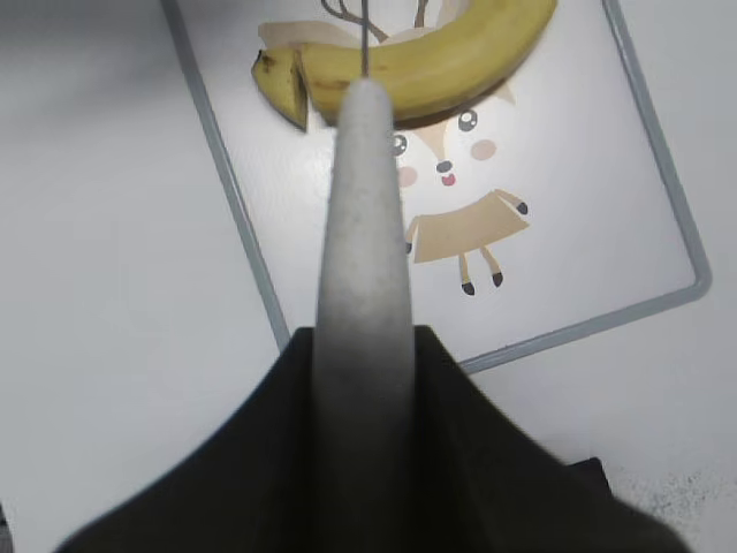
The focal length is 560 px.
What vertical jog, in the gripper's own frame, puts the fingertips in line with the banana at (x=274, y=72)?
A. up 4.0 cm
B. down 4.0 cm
A

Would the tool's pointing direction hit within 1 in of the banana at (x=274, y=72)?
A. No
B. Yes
A

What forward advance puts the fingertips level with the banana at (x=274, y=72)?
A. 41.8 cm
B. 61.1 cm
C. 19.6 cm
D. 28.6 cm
C

